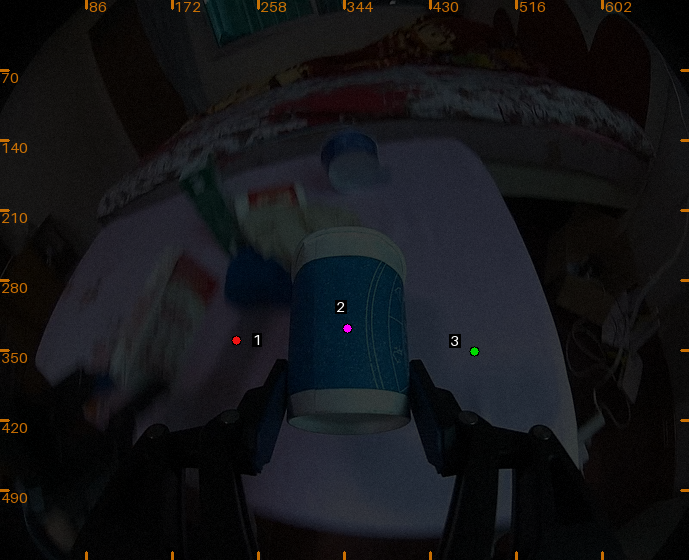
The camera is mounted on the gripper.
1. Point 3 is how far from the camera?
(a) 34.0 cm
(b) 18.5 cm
b
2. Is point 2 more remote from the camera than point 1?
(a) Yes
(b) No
b
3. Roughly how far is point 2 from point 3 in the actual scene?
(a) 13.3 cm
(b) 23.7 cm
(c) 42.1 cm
a
